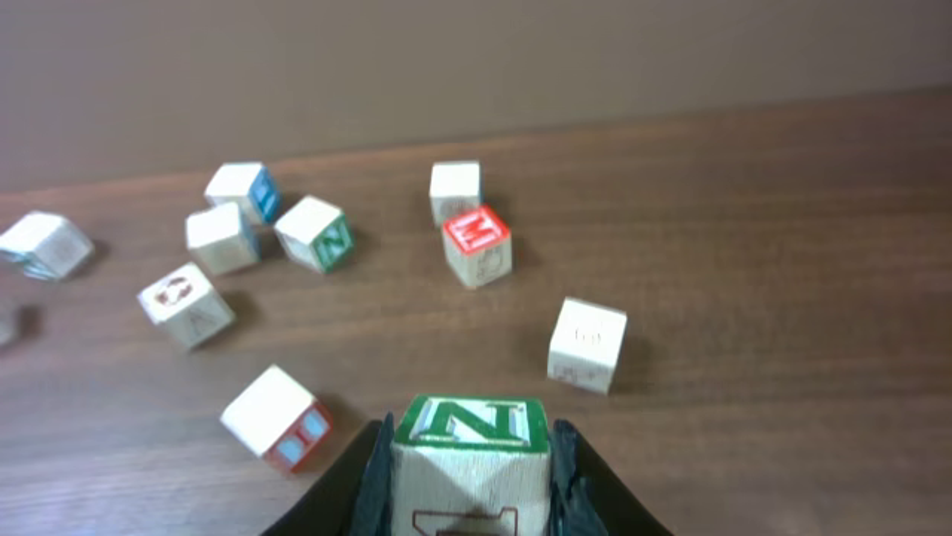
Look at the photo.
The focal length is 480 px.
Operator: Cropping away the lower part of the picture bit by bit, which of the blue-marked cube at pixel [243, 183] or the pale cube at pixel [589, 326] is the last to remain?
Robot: the blue-marked cube
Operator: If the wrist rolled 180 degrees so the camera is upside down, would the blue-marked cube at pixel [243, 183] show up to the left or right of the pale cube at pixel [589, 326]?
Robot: right
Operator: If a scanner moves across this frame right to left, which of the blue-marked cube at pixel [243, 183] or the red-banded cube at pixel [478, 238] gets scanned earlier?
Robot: the red-banded cube
